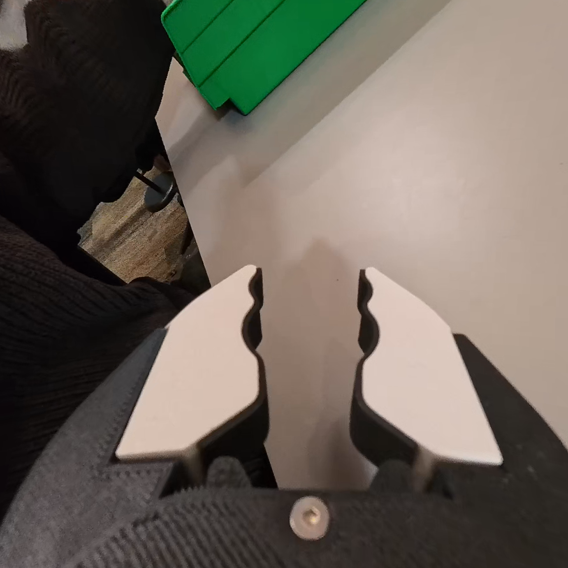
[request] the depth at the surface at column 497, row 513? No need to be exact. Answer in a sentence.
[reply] Seen from the camera, the surface at column 497, row 513 lies at a depth of 5 centimeters.
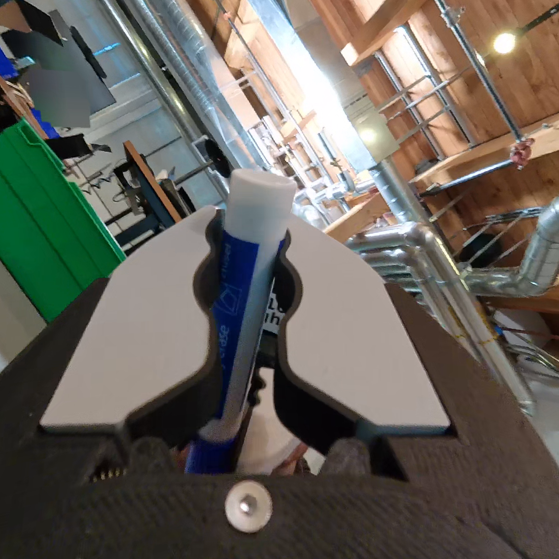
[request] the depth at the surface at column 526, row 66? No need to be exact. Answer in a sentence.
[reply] Seen from the camera, the surface at column 526, row 66 lies at a depth of 250 centimeters.
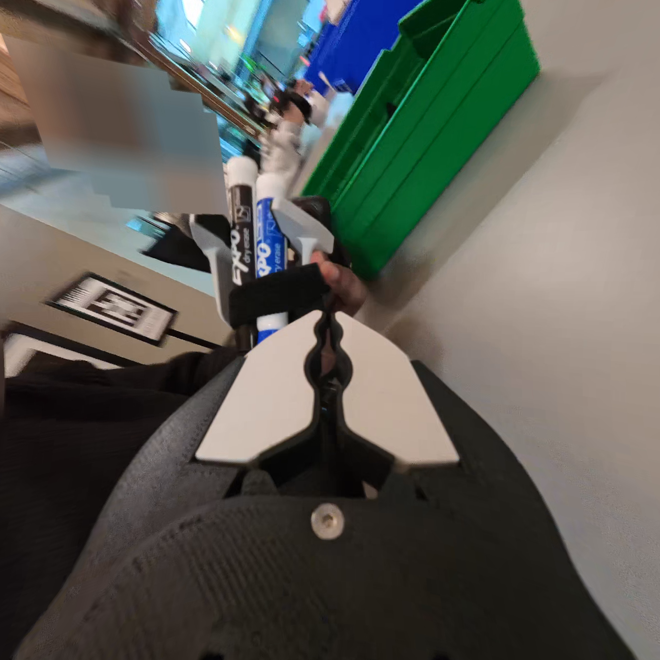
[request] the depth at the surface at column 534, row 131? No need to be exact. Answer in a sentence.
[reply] Seen from the camera, the surface at column 534, row 131 lies at a depth of 25 centimeters.
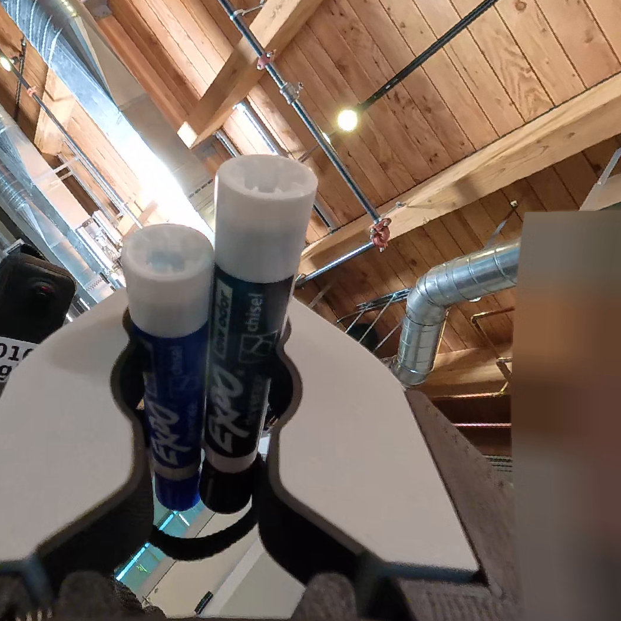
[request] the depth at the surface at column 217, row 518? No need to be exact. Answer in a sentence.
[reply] Seen from the camera, the surface at column 217, row 518 lies at a depth of 398 centimeters.
